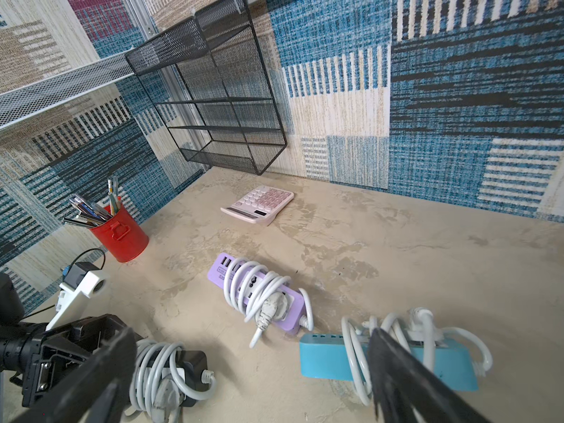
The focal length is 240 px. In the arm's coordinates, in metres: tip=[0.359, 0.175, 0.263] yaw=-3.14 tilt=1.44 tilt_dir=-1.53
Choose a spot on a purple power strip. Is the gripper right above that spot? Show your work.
Purple power strip: pixel (288, 323)
Where the gripper would land: below the picture
Offset right in the picture ≈ -0.019 m
Offset up in the picture ≈ 0.133 m
Picture right, in the arm's axes = (cos(yaw), sin(yaw)) = (cos(-3.14), sin(-3.14)) = (-1.000, -0.002)
Picture up, in the arm's axes = (-sin(yaw), cos(yaw)) = (0.002, -1.000)
Move = offset right × picture right + offset up × picture up = -0.019 × (-1.000, -0.002) + 0.133 × (0.002, -1.000) = (0.019, -0.133) m
Target = tip + move = (0.359, 0.175) + (0.019, -0.133) = (0.378, 0.042) m
Distance to move = √(0.019² + (-0.133)²) = 0.134 m
Lined up (within 0.02 m)? 0.134 ≥ 0.02, so no
